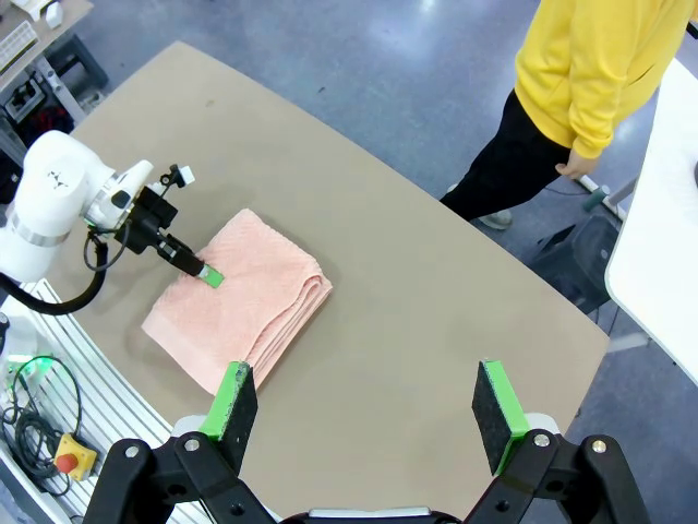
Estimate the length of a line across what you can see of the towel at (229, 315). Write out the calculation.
Real size ≈ 25.5 cm
Opposite edges: (186, 370), (289, 241)
Apparent size = √((289 - 186)² + (370 - 241)²) = 165 px
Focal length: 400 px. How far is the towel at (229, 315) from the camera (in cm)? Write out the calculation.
Distance from the camera = focal length × real size / apparent size = 400 × 25.5 / 165 = 61.8 cm
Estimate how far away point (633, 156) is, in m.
1.873
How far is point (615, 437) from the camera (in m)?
1.457
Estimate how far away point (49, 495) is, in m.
0.601
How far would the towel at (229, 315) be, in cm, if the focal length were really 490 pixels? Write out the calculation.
Distance from the camera = focal length × real size / apparent size = 490 × 25.5 / 165 = 75.7 cm
